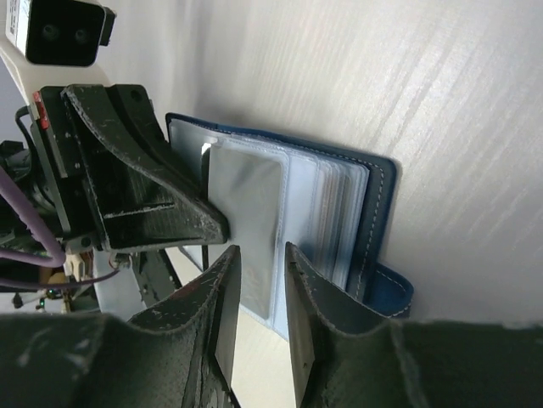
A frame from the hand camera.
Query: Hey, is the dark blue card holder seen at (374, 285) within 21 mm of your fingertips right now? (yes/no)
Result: no
